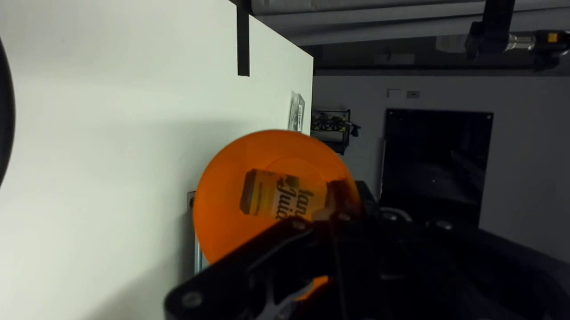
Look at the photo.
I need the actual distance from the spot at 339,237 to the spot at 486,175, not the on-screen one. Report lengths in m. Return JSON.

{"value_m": 3.898}

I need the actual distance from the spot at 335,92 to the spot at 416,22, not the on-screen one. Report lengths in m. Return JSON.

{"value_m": 1.697}

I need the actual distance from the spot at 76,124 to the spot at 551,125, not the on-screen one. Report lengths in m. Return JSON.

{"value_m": 4.013}

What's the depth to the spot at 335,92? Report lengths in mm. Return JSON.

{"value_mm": 3981}

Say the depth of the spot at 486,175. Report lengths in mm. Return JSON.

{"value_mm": 3409}

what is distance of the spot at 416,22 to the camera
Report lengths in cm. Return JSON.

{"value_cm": 232.2}

